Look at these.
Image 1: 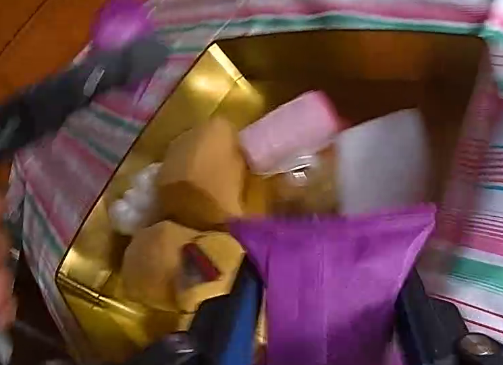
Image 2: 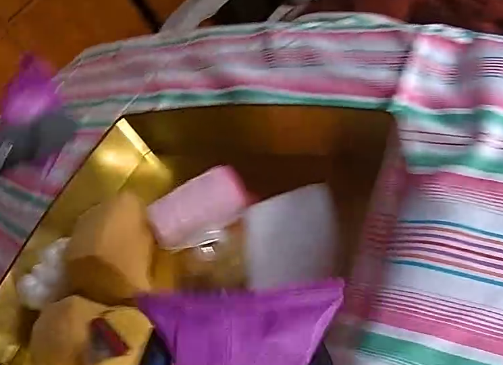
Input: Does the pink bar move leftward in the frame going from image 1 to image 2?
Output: yes
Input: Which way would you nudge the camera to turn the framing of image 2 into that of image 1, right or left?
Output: left
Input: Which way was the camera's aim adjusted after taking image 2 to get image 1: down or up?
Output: down
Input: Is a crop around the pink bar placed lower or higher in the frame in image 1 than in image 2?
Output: higher
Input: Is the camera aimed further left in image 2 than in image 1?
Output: no
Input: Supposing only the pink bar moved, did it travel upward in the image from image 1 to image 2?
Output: no
